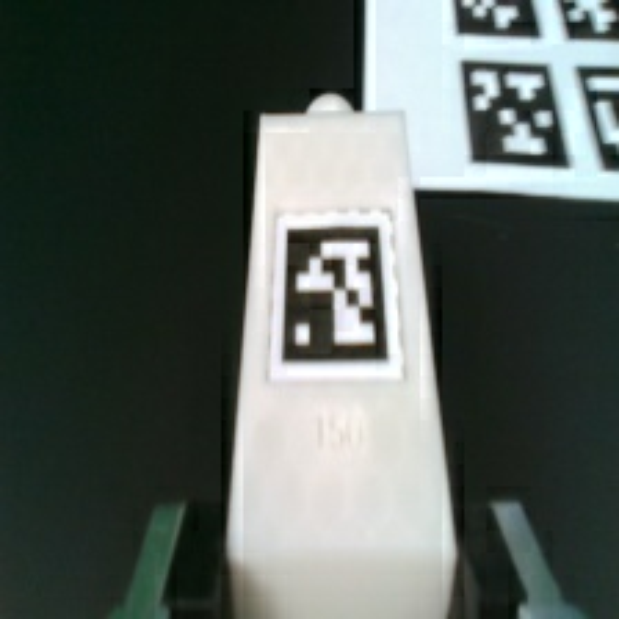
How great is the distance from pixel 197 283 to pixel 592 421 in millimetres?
161

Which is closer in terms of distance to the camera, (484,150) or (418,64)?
(484,150)

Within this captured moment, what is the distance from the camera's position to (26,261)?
20.4 centimetres

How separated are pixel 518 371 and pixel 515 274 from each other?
0.028 m

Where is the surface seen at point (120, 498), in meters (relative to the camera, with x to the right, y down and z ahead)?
(-0.071, 0.040, 0.160)

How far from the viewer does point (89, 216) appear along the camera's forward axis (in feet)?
0.696

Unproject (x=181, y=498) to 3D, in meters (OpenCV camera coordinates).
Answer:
(-0.048, 0.040, 0.158)

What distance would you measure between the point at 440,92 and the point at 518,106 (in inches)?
1.53

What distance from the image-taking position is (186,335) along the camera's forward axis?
0.184 meters

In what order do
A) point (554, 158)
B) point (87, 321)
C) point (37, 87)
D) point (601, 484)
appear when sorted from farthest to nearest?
point (37, 87) → point (554, 158) → point (87, 321) → point (601, 484)

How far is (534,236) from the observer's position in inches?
7.67

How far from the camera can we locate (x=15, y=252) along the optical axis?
0.206 meters

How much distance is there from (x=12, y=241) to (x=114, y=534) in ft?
0.363

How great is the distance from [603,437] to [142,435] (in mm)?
171

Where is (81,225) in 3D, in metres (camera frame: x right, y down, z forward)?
(-0.112, -0.021, 0.211)

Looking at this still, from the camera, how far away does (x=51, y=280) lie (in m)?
0.199

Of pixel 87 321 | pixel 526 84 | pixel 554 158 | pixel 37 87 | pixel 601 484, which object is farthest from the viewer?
pixel 37 87

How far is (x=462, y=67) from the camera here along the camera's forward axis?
241 mm

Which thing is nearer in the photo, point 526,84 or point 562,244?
point 562,244

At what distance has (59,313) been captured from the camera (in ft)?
0.629

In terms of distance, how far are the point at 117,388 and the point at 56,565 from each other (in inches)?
1.64

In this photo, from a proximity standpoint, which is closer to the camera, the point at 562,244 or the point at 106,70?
the point at 562,244

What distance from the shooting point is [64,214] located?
21.4 centimetres
